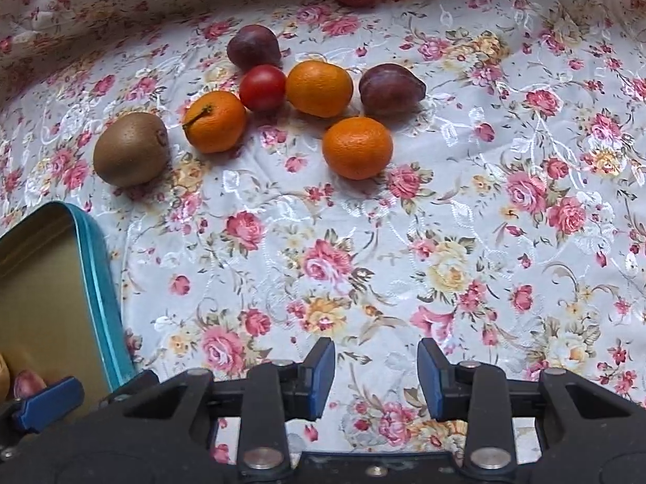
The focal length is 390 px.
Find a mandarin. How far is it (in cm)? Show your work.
Pixel: (355, 144)
Edge pixels: (322, 148), (392, 148)
Size in pixels = 392 - 322 = 70 px
True size ≈ 4.1 cm
Depth = focal length * true size / size in pixels = 390 * 4.1 / 70 = 22.8 cm
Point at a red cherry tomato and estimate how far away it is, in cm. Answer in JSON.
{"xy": [263, 85], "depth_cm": 23.2}
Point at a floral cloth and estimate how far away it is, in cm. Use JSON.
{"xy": [578, 202], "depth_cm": 23.9}
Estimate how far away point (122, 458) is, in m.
0.048
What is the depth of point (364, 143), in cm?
21.5
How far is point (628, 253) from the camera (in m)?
0.232
